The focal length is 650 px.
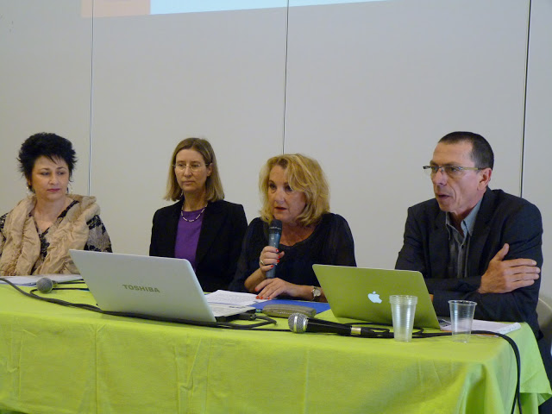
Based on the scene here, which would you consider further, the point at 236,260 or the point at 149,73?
the point at 149,73

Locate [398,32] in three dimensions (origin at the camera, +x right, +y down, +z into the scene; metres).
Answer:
(0.74, -1.06, 3.96)

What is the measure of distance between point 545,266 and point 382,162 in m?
1.11

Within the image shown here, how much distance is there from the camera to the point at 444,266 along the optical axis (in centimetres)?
244

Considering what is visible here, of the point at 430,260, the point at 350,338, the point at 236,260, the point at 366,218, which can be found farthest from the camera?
the point at 366,218

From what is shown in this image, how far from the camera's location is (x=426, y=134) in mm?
3887

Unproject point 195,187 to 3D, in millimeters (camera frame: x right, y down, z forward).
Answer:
(-416, -100, 3354)

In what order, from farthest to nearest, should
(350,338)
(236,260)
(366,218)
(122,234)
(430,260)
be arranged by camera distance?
(122,234) → (366,218) → (236,260) → (430,260) → (350,338)

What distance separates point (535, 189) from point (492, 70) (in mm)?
723

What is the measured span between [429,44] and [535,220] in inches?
73.7

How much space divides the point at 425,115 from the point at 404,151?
9.8 inches

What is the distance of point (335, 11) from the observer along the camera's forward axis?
412cm

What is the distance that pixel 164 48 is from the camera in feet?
15.3

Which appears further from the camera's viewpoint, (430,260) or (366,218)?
(366,218)

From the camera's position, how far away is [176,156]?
11.3ft

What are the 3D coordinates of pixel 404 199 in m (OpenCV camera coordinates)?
(0.78, -0.04, 3.95)

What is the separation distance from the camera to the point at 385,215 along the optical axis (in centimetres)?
403

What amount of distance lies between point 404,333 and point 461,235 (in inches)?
39.2

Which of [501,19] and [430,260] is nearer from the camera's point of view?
[430,260]

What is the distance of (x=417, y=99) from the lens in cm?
391

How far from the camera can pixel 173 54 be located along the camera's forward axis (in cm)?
463

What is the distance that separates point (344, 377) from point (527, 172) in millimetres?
2621

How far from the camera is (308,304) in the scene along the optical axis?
222cm
